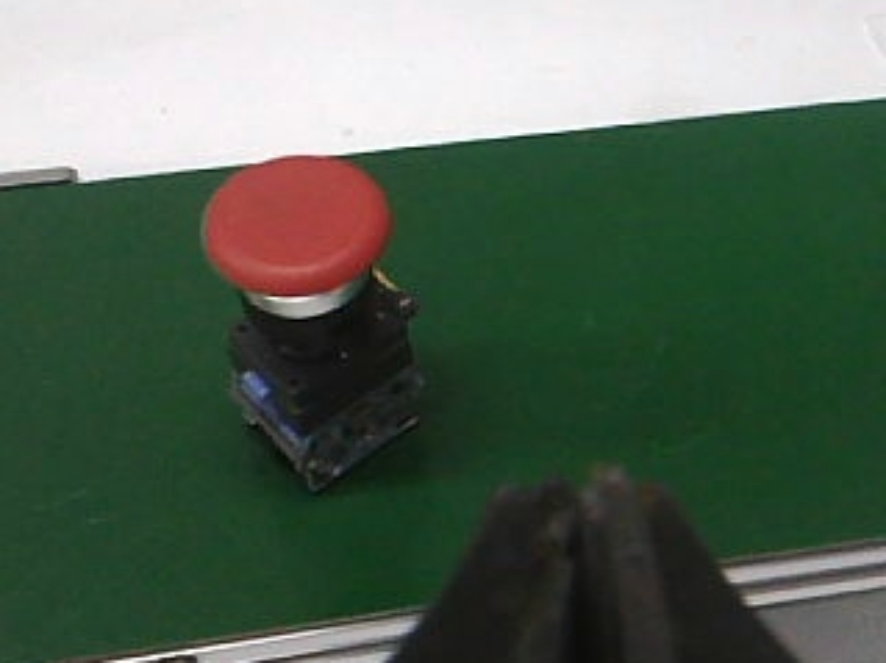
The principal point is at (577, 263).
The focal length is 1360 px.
I need the 3D location of the red button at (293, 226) in the camera's coordinate frame (x right, y down, z forward). What is it in inches?
(-2.3, -0.3, 11.0)

